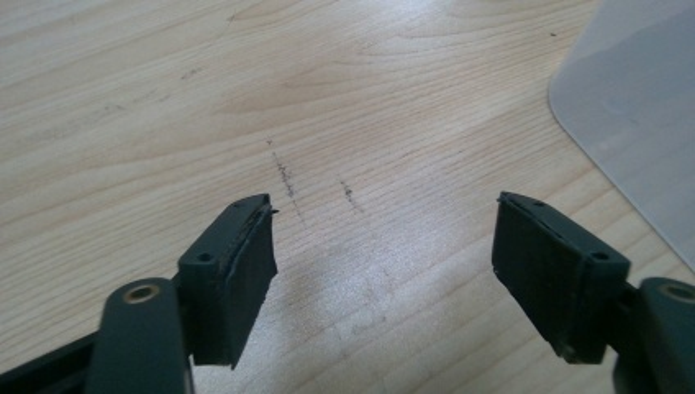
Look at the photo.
please estimate depth for the spot at pixel (599, 279)
[inches] 2.6 in.
the spot at pixel (189, 261) or the spot at pixel (105, 204) nearer to camera The spot at pixel (189, 261).
Which is closer to where the photo was taken from, the spot at pixel (504, 143) or the spot at pixel (492, 309)? The spot at pixel (492, 309).
